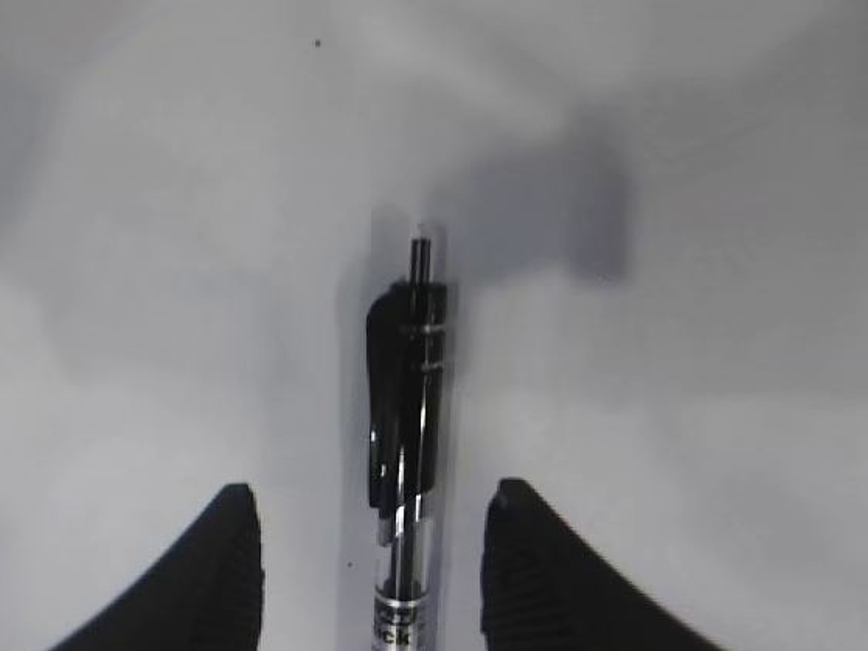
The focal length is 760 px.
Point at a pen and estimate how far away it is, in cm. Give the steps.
Location: (407, 317)
Endpoints: (369, 489), (431, 492)
Span in the image = √((431 - 369)² + (492 - 489)²) = 62 px
Physical span ≈ 1.3 cm
Distance = focal length × physical span / span in the image = 760 × 1.3 / 62 = 15.9 cm
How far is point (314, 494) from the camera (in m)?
0.167
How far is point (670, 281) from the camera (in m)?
0.154
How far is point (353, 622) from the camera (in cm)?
17.3
